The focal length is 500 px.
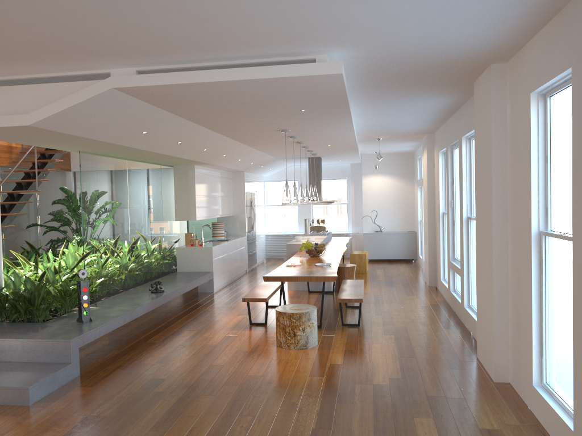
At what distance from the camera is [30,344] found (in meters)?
4.71

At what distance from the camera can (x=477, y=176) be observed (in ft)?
15.9

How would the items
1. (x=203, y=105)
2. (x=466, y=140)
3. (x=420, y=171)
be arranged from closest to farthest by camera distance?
(x=203, y=105) → (x=466, y=140) → (x=420, y=171)

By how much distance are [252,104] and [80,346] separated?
282cm

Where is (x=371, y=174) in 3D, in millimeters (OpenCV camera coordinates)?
(2076, -1115, 12920)

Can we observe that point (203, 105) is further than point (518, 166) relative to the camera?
Yes

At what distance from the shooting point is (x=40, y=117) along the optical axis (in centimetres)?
406

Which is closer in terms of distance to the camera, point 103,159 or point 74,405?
point 74,405

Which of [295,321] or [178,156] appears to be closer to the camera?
[295,321]

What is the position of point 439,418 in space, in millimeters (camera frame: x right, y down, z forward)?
(1071, 1454, 3647)

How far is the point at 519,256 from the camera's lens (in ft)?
13.0

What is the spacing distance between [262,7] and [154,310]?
5.29 meters

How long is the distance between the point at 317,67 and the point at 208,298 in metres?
5.53

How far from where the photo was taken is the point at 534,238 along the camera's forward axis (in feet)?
12.0

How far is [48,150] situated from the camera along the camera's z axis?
28.0 feet

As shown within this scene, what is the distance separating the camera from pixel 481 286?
477 cm

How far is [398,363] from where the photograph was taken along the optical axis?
488cm

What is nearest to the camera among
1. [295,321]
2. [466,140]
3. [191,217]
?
[295,321]

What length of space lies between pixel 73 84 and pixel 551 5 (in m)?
3.52

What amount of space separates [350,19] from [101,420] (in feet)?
10.9

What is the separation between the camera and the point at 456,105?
20.1 feet

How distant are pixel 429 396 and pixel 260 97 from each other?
2893 millimetres

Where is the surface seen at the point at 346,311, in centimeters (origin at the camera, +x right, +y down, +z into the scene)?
(79, 133, 718)
